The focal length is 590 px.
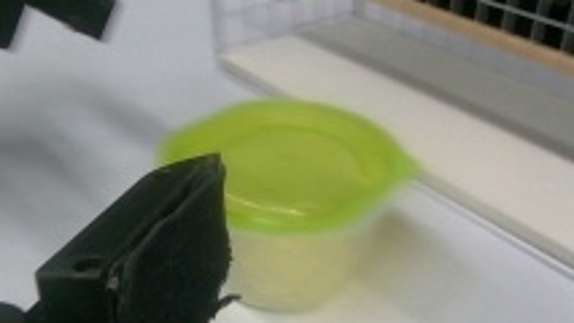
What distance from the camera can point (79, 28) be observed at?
334 millimetres

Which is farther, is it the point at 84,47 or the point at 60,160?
the point at 84,47

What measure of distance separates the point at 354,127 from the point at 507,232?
4.12 inches

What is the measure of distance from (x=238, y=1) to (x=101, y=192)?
13.46 inches

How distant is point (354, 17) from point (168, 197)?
51.9 centimetres

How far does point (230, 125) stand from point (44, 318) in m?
0.221

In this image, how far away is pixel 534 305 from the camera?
263mm

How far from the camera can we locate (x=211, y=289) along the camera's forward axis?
94mm

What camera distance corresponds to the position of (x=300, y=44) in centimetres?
49.6

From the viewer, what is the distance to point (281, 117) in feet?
0.970

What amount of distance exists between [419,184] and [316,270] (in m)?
0.115

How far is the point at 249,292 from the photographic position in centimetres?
26.7

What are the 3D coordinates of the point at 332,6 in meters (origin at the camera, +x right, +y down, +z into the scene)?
(0.051, -0.167, 0.631)

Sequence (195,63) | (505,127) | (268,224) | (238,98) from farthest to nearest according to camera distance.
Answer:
1. (195,63)
2. (238,98)
3. (505,127)
4. (268,224)

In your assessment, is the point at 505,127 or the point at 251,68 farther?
the point at 251,68

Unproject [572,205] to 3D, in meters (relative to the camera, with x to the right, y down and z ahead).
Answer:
(0.158, 0.025, 0.303)

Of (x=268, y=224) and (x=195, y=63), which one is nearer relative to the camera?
(x=268, y=224)

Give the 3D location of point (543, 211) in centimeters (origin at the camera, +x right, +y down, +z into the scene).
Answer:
(13.8, 2.7, 29.9)

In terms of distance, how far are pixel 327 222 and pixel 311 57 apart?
270mm

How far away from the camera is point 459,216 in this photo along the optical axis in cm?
32.3

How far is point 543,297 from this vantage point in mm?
267

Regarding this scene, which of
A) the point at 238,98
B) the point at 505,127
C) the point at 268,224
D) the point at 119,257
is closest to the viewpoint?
the point at 119,257

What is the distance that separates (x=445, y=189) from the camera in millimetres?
329
